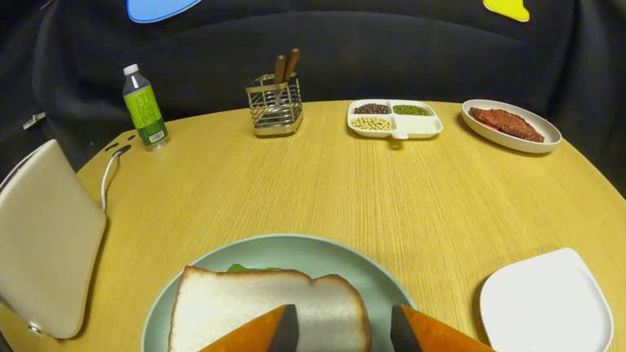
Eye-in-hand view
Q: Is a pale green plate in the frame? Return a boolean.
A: true
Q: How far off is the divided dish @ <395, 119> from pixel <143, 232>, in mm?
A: about 411 mm
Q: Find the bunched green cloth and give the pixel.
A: I can't see the bunched green cloth here.
